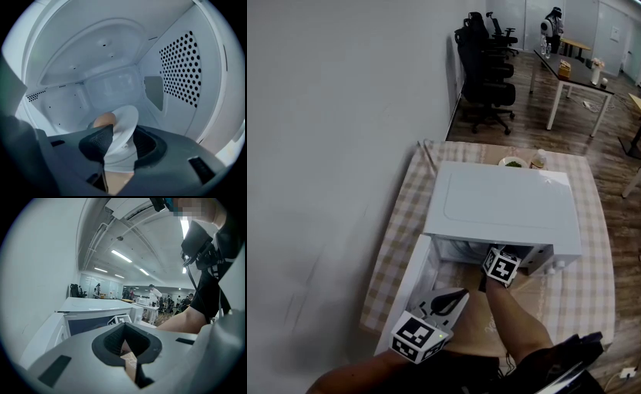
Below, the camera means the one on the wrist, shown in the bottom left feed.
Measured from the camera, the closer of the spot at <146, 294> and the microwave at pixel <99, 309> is the microwave at pixel <99, 309>.
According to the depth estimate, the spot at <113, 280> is 17.4 ft from the camera.
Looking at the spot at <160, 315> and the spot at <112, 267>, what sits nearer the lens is the spot at <160, 315>.
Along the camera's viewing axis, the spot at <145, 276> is 18.0 ft out.
